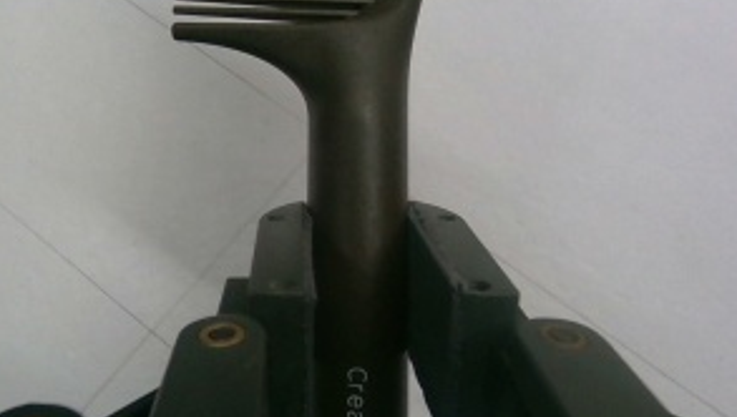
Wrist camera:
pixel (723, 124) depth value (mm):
234
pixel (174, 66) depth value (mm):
205
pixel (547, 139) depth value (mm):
219
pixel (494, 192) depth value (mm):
206
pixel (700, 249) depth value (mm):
211
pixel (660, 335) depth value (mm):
196
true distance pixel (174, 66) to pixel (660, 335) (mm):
199
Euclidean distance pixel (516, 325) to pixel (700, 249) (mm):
169
